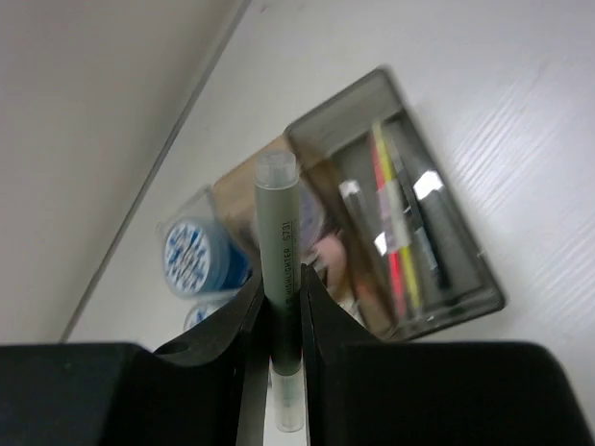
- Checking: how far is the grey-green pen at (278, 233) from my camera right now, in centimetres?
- 9.9 cm.
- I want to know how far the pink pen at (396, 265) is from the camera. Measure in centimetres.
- 27.6 cm.
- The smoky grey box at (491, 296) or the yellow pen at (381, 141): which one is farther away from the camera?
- The yellow pen.
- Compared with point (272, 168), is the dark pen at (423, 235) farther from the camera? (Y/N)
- Y.
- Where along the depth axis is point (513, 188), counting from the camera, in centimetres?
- 25.0 cm.
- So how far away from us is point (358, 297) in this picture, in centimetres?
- 27.6 cm.
